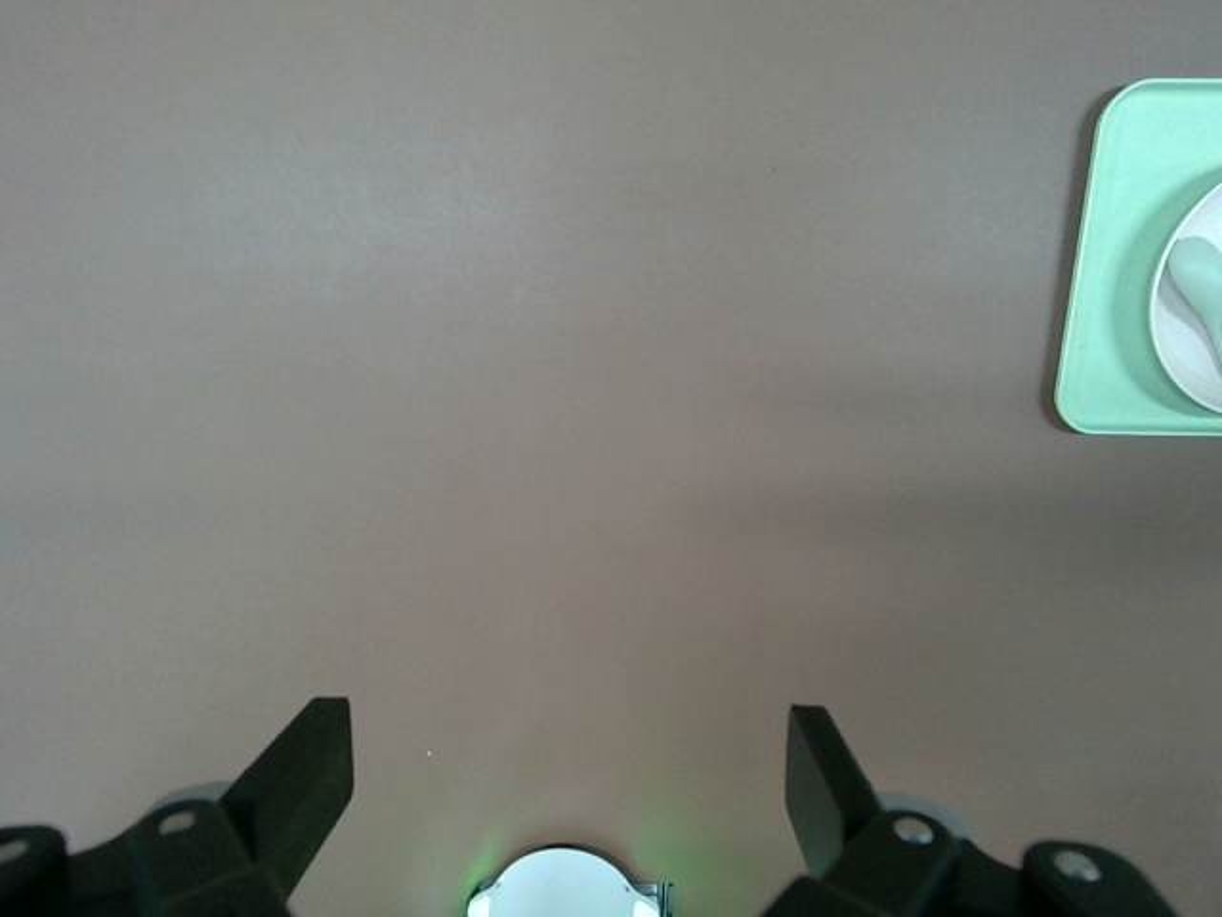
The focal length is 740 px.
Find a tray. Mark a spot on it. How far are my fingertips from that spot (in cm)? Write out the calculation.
Where the fingertips would meet: pixel (570, 746), depth: about 16.4 cm
Tray: pixel (1156, 161), depth: about 55.8 cm
Ahead = object depth - fingertip depth = 55.8 - 16.4 = 39.4 cm
Right of the fingertips: about 42.0 cm
Down from the fingertips: about -29.4 cm
Distance = sqrt(ahead^2 + right^2 + down^2) = sqrt(39.4^2 + 42.0^2 + (-29.4)^2) = 64.7 cm
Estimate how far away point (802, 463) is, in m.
0.625
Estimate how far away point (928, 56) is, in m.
0.549
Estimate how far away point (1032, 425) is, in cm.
61.2
